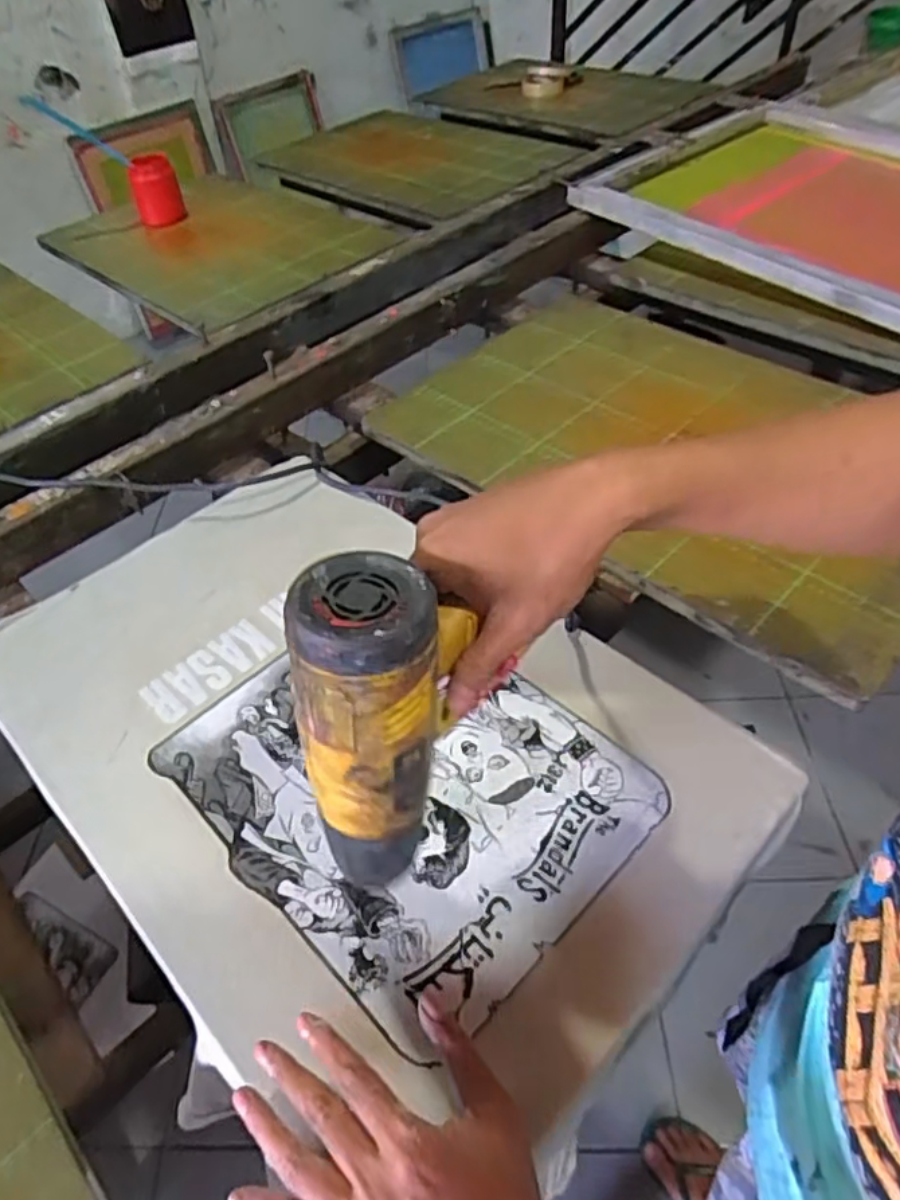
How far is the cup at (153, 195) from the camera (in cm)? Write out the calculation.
Edges: (145, 153), (167, 227)
Real size: about 13.4 cm
Apparent size = sqrt((167 - 145)^2 + (227 - 153)^2) = 77 px
Focal length: about 750 px
Depth = focal length * real size / apparent size = 750 * 13.4 / 77 = 130.5 cm
